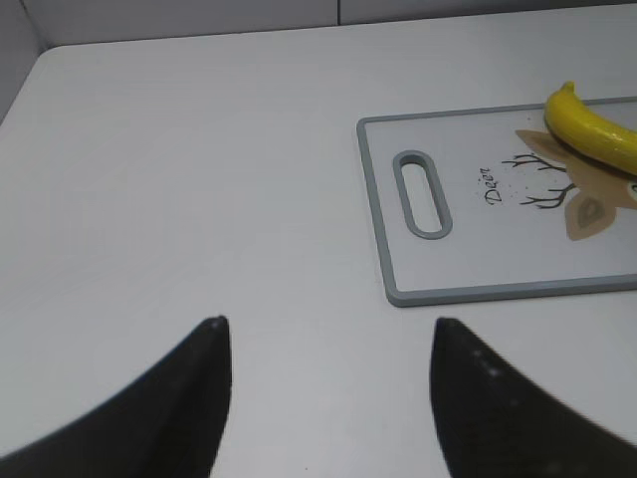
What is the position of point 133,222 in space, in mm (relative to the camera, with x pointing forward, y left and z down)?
(451, 172, -1)

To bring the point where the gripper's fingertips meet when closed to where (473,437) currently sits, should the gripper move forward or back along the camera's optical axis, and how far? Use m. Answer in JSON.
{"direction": "back", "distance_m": 0.025}

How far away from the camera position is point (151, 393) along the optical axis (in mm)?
83

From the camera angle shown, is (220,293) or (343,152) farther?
(343,152)

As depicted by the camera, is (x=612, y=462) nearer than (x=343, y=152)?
Yes

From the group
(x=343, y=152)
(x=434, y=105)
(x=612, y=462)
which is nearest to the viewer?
(x=612, y=462)

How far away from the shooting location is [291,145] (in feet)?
1.672

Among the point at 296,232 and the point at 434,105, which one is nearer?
the point at 296,232

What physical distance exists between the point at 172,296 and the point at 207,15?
1.377ft

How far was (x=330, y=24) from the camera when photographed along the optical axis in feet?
2.199

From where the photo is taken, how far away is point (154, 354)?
36.6cm

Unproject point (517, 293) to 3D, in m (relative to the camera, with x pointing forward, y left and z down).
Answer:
(0.381, -0.152, 0.054)

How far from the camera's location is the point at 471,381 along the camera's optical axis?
95 millimetres

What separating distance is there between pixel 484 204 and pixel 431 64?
9.24 inches

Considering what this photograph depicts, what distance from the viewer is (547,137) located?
0.489 meters

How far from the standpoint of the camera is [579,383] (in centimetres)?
33.9

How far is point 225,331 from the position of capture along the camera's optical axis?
0.121m

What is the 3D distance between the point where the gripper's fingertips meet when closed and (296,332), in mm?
257

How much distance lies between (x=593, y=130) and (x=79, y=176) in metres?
0.495

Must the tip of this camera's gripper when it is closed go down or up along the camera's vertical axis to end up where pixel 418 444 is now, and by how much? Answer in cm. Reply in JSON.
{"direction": "down", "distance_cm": 11.0}

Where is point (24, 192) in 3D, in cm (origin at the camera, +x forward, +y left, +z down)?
(48.3, 29.1, -3.0)

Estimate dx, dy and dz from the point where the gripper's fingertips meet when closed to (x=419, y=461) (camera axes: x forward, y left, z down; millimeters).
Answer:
(190, -60, 117)

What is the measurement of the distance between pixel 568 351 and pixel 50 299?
0.403m

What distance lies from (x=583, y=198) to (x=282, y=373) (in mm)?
303

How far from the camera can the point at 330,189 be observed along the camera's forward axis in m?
0.467

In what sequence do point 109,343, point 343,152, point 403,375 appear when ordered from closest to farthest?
point 403,375, point 109,343, point 343,152

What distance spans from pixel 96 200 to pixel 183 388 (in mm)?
430
